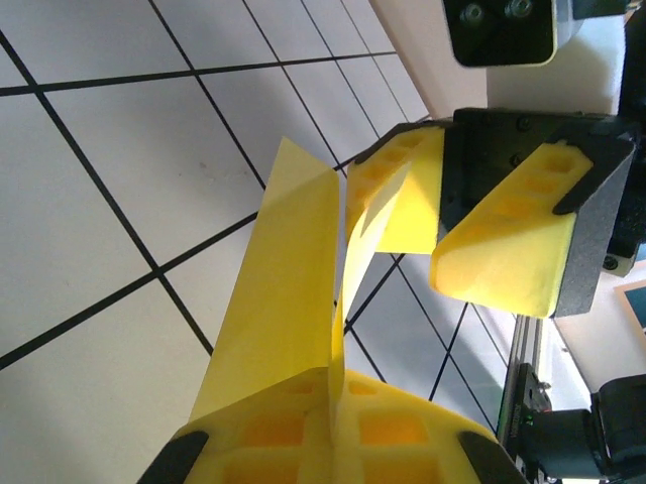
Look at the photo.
please estimate depth for pixel (645,147)
It's 14.3 cm away.
quick q: pixel (79,357) farther from cam than the wall @ (414,41)?
no
What's the range from the camera to pixel (614,24)?
Its depth is about 13.8 cm.
So how far away from us is pixel (71,130) in this picture?
Close to 18.7 cm.
camera to pixel (361,47) distance pls
Roughly 47.7 cm from the viewpoint.
